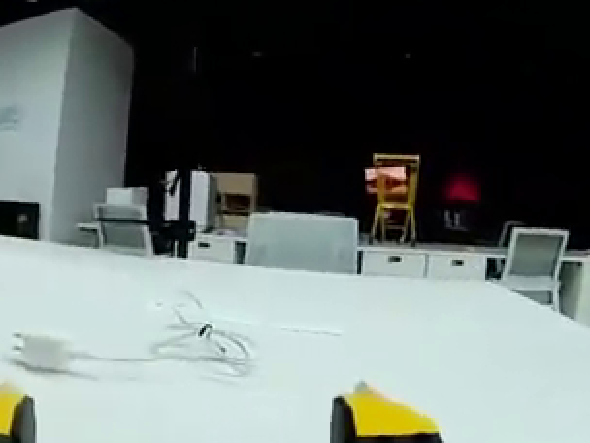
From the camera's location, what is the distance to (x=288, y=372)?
1.259 ft

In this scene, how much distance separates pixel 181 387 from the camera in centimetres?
31.7

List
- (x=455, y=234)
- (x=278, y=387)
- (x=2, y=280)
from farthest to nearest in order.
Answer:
(x=455, y=234)
(x=2, y=280)
(x=278, y=387)

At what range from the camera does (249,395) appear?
0.321 meters

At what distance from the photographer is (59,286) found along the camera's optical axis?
0.611m

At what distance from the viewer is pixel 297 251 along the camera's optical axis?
5.387ft

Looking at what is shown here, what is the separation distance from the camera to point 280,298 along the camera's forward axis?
2.482 ft

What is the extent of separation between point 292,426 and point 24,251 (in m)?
1.016

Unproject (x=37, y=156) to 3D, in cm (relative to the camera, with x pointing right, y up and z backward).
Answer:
(-178.1, 45.5, -244.0)

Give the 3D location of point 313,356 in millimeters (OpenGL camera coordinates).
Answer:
(26, -147, -439)

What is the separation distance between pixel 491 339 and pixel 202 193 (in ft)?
7.332

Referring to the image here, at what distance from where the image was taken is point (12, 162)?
2.433 metres

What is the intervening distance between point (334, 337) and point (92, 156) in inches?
116.38

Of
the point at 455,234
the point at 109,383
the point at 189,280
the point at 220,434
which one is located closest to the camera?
the point at 220,434

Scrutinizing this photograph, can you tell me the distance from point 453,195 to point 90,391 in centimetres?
385.8

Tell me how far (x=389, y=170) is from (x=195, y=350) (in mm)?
2621

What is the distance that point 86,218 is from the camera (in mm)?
2866

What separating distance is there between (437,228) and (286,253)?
2.521 meters

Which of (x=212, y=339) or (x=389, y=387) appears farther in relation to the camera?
(x=212, y=339)

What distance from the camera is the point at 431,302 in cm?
78.9

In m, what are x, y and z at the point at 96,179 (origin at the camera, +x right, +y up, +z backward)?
(-1.567, 0.329, -2.972)

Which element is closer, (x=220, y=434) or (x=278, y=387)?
(x=220, y=434)

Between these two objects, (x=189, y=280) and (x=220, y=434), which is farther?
(x=189, y=280)
